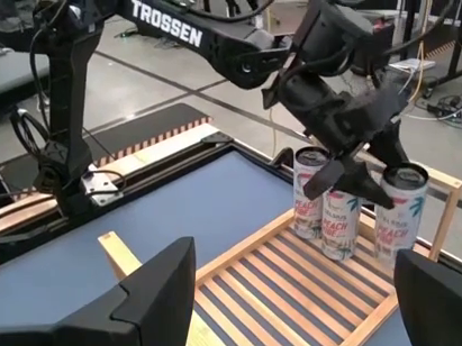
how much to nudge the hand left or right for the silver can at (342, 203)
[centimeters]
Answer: right: 8.8 cm
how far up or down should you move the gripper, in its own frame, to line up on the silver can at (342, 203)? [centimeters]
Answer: down: 12.6 cm
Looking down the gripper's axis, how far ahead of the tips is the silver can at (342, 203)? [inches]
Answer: about 15.3 in
